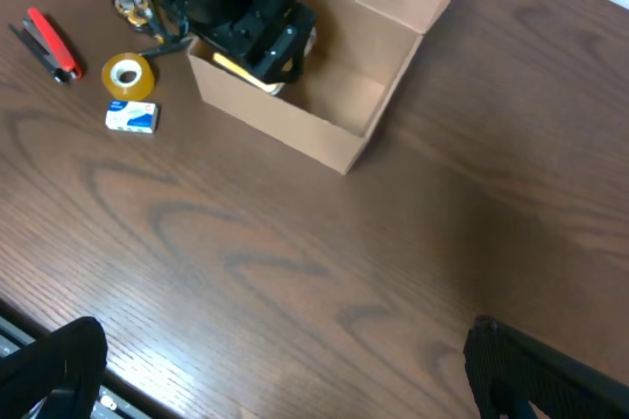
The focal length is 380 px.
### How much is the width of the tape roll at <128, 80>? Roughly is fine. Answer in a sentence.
For the tape roll at <128, 80>, the width is 0.05 metres.

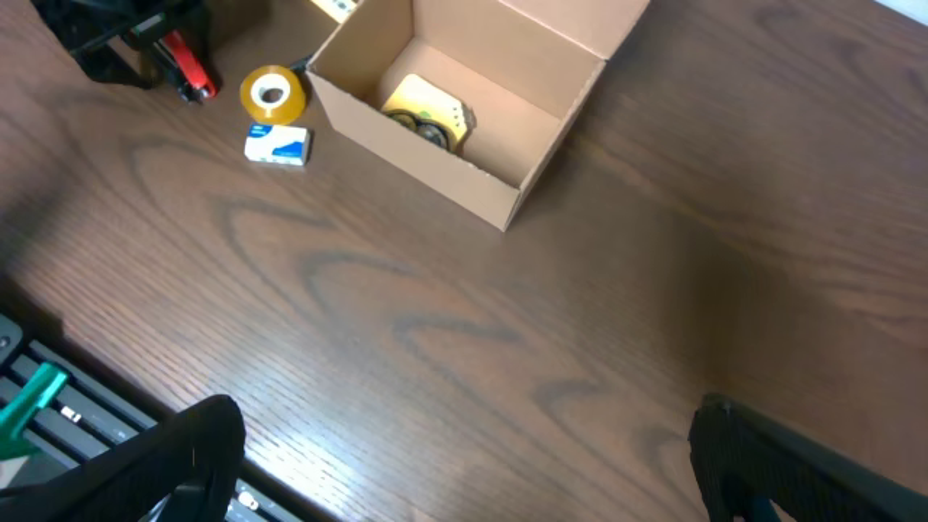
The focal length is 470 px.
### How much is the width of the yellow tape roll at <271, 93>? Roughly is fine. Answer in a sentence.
For the yellow tape roll at <271, 93>, the width is 0.06 metres.

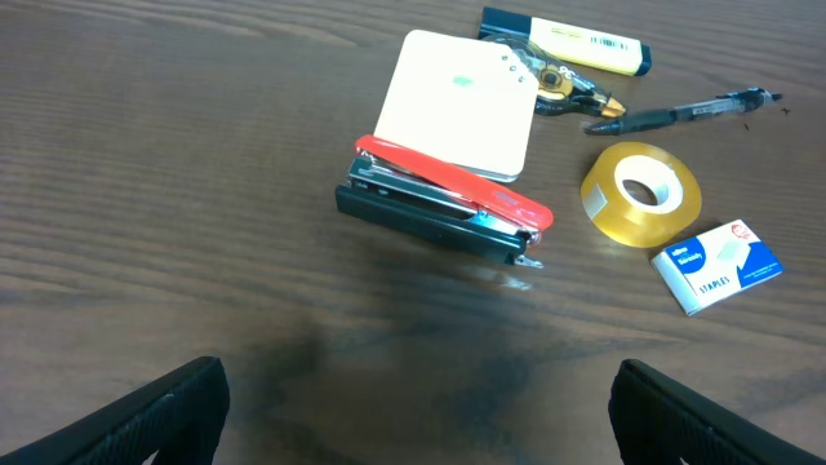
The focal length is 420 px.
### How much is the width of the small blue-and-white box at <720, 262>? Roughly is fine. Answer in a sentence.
For the small blue-and-white box at <720, 262>, the width is 0.03 metres.

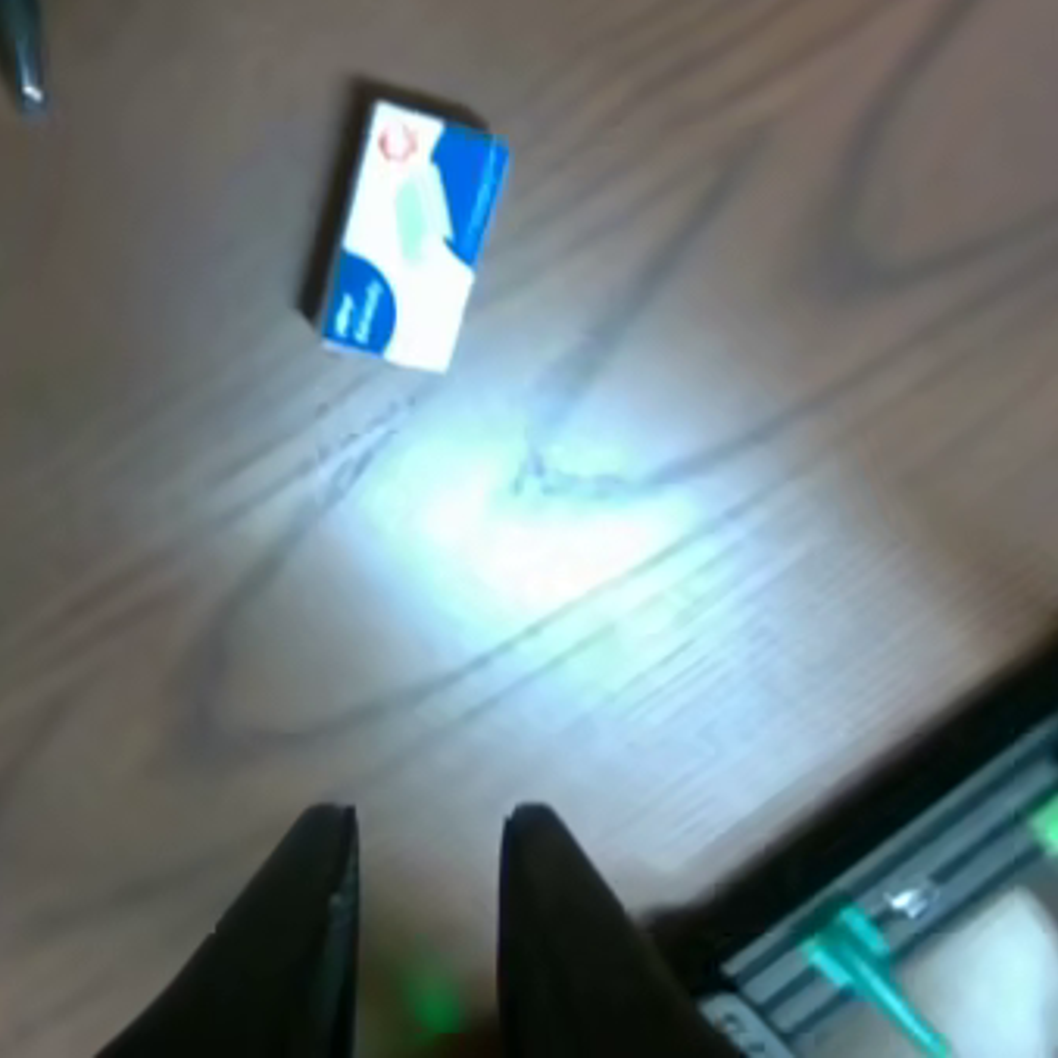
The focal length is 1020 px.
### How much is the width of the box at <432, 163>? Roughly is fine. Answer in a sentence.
For the box at <432, 163>, the width is 0.03 metres.

